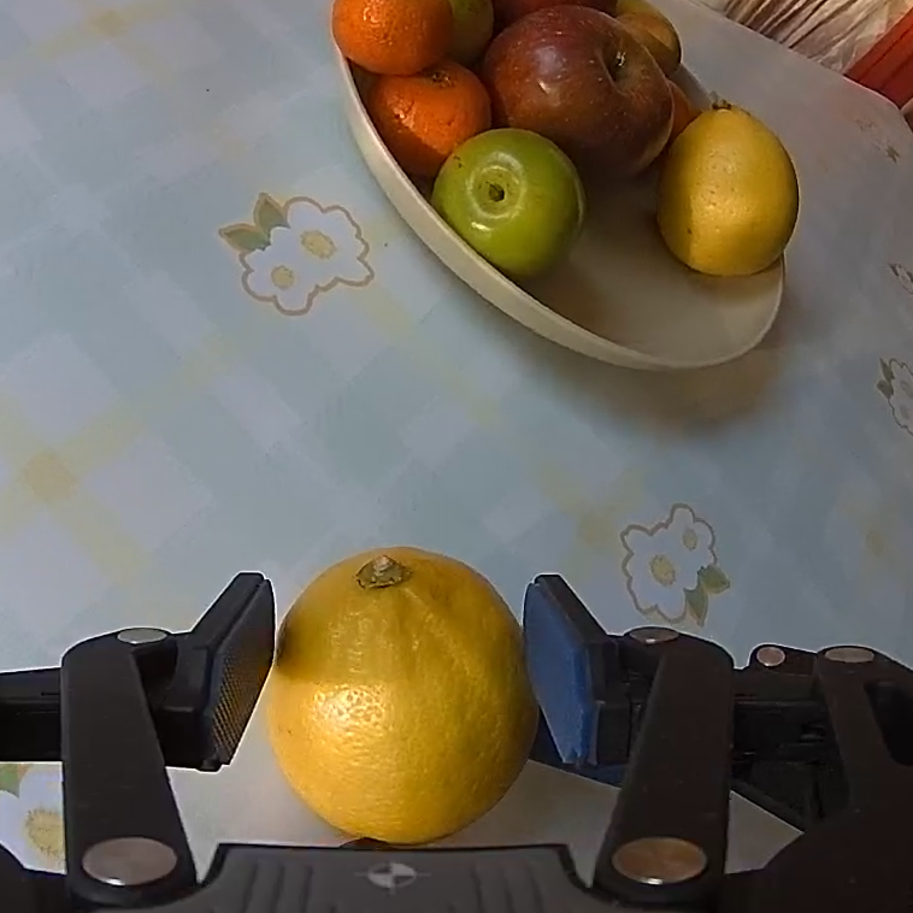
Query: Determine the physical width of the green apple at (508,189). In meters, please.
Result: 0.043 meters
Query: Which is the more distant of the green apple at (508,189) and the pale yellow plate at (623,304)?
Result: the pale yellow plate
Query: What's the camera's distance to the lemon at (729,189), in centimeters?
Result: 30.2 centimeters
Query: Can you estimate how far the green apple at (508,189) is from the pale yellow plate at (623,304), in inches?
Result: 3.2 inches
